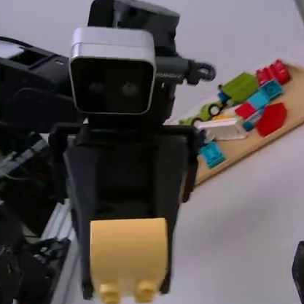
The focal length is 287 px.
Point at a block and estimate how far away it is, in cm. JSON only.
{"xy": [130, 250], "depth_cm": 11.7}
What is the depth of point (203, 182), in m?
0.50
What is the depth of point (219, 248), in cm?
36.2
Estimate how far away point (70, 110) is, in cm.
24.2
